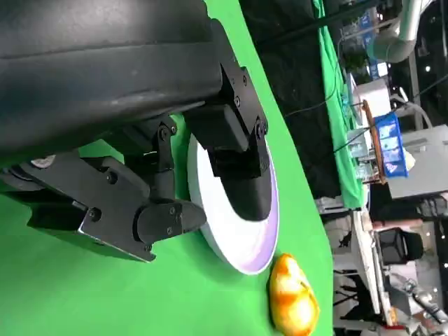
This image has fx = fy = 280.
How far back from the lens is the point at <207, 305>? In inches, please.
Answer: It's about 9.5 in away.
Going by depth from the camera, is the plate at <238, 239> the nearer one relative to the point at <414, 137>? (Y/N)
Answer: Y.
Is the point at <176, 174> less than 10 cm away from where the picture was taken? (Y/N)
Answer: N.
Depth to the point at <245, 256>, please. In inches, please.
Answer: Somewhere near 12.1 in.
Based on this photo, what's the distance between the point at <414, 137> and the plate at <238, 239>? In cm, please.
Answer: ~156.8 cm
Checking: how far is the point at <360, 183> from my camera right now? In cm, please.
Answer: About 103.8 cm.
